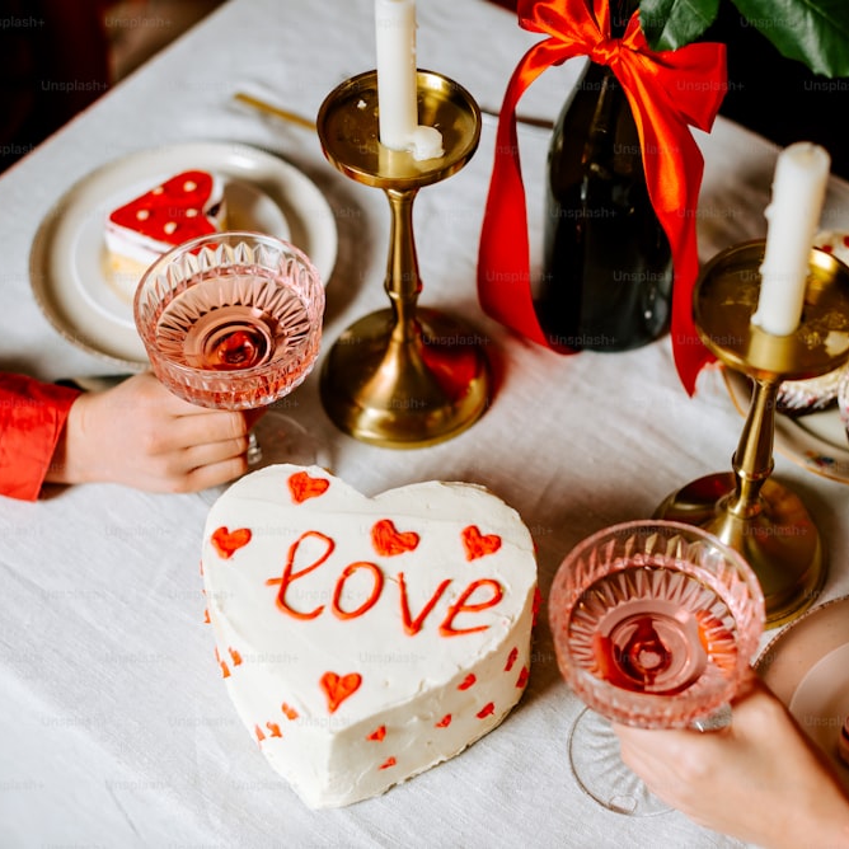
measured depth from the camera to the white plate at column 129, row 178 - 47.5 in.
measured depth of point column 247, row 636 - 36.3 in.
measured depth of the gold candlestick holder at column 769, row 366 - 33.8 in.
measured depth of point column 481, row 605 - 36.4 in.
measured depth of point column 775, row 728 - 34.9 in.
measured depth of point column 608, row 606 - 37.3 in.
